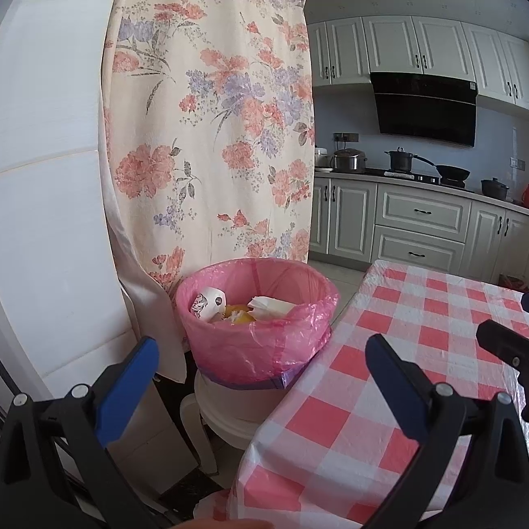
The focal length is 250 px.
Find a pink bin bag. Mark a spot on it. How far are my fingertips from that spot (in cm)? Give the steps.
Where the fingertips would meet: at (261, 333), depth ≈ 13.1 cm
Pink bin bag: at (257, 355), depth ≈ 27.6 cm
Forward = object depth − fingertip depth = 27.6 − 13.1 = 14.5 cm
Right of the fingertips ≈ -0.5 cm
Down from the fingertips ≈ 6.6 cm
Distance = √(forward² + right² + down²) = √(14.5² + (-0.5)² + 6.6²) = 15.9 cm
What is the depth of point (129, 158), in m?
0.344
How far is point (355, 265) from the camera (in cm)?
199.0
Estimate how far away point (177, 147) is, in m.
0.403
